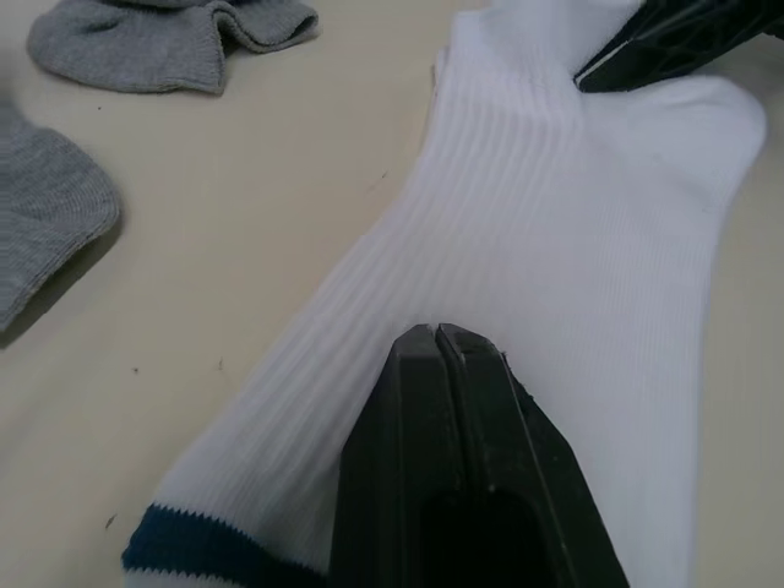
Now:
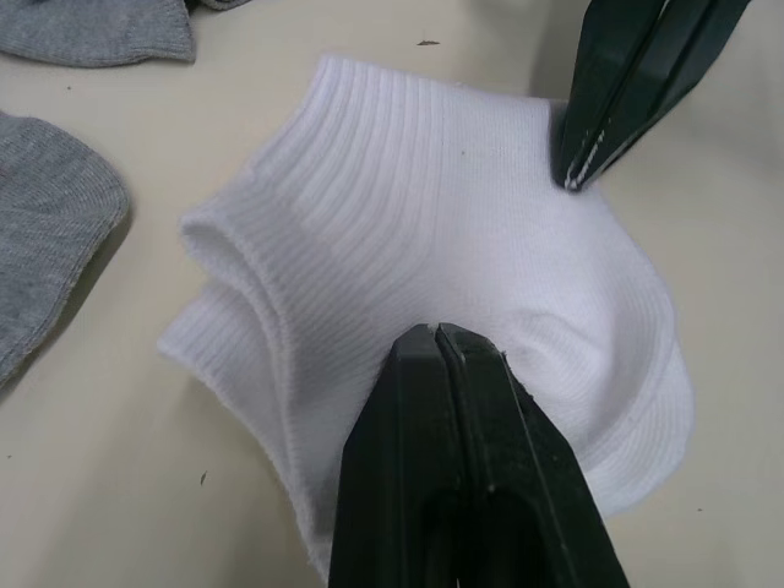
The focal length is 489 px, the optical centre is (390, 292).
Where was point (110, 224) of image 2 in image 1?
[89, 235]
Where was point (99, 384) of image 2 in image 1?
[28, 399]
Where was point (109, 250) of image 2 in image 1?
[84, 262]
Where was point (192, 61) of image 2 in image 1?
[220, 94]
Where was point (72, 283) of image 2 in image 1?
[33, 289]
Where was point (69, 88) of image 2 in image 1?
[98, 108]
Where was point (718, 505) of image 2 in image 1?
out of view
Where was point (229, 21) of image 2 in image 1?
[266, 62]
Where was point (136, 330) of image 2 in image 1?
[84, 347]
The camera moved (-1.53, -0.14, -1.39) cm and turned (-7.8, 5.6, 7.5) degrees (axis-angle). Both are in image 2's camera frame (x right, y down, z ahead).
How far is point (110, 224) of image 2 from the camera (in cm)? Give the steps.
In image 1: (89, 235)
Lens distortion: small
Corrected for the turn = (89, 235) rotated by (7.8, -5.6, -7.5) degrees = (1, 207)
Disparity in x = 1 − 110 = -109 px
Pixels from centre = 1 − 390 = -389 px
Depth = (focal length × move right − pixels from centre × move ahead) ÷ disparity = (489 × (-1.53) − (-389) × (-1.39)) ÷ (-109) = (-748.17 − 540.71) ÷ (-109) = -1288.88 ÷ (-109) = 11.8 cm
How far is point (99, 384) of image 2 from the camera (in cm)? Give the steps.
In image 1: (28, 399)
Lens distortion: small
Corrected for the turn = (28, 399) rotated by (7.8, -5.6, -7.5) degrees = (-26, 388)
Disparity in x = -26 − 99 = -125 px
Pixels from centre = -26 − 390 = -416 px
Depth = (focal length × move right − pixels from centre × move ahead) ÷ disparity = (489 × (-1.53) − (-416) × (-1.39)) ÷ (-125) = (-748.17 − 578.24) ÷ (-125) = -1326.41 ÷ (-125) = 10.6 cm
